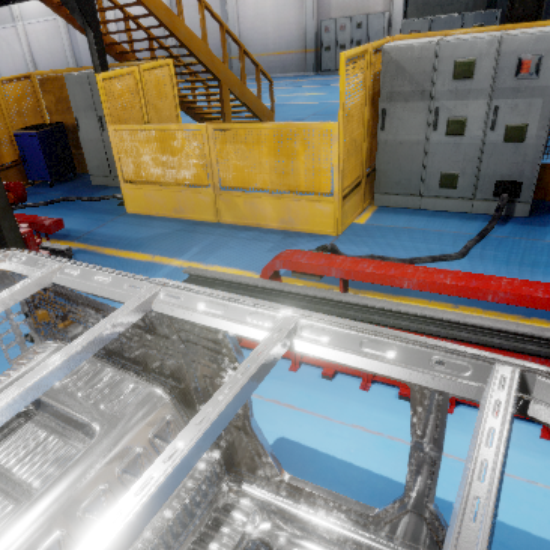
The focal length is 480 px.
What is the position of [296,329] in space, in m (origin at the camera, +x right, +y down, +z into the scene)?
(0.07, 0.20, 1.65)

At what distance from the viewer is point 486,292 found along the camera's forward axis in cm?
426

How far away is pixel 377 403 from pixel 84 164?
1000cm

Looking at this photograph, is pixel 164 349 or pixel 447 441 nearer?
pixel 164 349

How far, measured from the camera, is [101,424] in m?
2.33

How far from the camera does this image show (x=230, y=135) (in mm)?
7130

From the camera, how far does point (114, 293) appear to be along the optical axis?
6.60 feet

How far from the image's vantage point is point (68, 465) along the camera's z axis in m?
2.11

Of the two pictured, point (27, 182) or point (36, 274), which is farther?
point (27, 182)

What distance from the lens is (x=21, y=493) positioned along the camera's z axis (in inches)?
82.6

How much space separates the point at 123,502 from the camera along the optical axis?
3.34 ft

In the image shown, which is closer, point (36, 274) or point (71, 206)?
point (36, 274)

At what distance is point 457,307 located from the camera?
16.9 ft

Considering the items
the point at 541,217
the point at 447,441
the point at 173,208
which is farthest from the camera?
the point at 173,208

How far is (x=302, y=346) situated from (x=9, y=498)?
65.2 inches

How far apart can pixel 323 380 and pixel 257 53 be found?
24.5m

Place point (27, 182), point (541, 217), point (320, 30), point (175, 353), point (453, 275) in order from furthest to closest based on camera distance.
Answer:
point (320, 30) > point (27, 182) > point (541, 217) > point (453, 275) > point (175, 353)

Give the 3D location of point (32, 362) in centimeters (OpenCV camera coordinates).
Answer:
(-147, 53, 272)

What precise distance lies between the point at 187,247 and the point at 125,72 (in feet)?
11.3

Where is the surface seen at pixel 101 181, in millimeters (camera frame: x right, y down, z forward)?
(-3834, -2013, 10419)

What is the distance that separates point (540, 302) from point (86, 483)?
12.0 ft

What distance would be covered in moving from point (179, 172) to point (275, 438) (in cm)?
533

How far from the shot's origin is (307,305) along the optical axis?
475 cm
